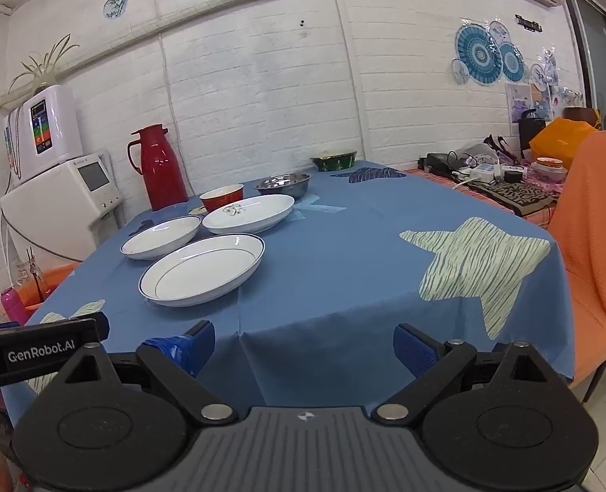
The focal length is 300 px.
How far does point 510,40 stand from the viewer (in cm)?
99.8

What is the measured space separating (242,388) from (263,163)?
91.1 centimetres

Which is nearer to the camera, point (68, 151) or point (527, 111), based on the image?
point (68, 151)

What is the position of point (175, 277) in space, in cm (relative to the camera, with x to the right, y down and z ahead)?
(-18.1, 4.4, 39.7)

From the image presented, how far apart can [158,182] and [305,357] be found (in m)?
0.86

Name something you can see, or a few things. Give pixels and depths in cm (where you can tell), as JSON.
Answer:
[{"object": "red thermos jug", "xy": [158, 167], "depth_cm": 90.0}, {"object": "orange-covered chair", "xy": [593, 247]}, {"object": "green bowl", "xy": [334, 159], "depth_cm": 94.7}, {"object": "steel bowl", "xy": [283, 183]}, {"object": "red bowl", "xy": [222, 197], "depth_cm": 63.5}, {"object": "flower-patterned plate", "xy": [249, 213], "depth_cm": 62.2}]

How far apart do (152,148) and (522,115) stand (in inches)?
67.56

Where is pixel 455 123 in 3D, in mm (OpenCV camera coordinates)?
(673, -546, 1127)

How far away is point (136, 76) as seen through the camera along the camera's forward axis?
2.799ft

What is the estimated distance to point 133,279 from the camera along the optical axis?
44.0 cm

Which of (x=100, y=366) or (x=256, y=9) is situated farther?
(x=256, y=9)

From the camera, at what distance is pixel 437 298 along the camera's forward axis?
0.29 m

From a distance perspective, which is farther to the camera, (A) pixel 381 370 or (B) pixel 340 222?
(B) pixel 340 222

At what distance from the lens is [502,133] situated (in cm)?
117.7

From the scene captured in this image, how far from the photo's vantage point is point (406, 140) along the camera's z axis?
3.683 ft

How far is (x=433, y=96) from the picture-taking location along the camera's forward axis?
107.0 centimetres

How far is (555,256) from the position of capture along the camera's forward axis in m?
0.31

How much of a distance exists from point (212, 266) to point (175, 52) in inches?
36.36
